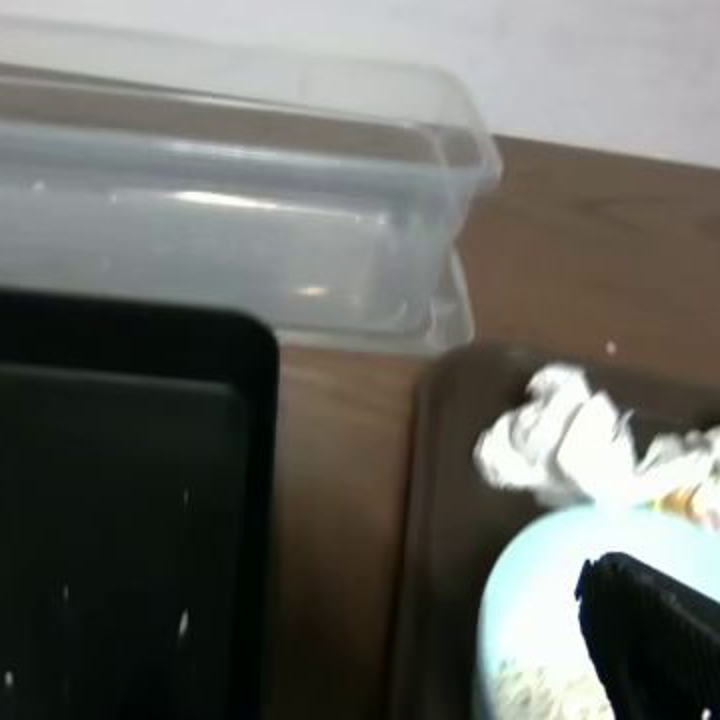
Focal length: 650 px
TCP approach distance the brown tray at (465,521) ... 140 millimeters
sideways offset of the brown tray from fingertips ... right by 76 millimeters
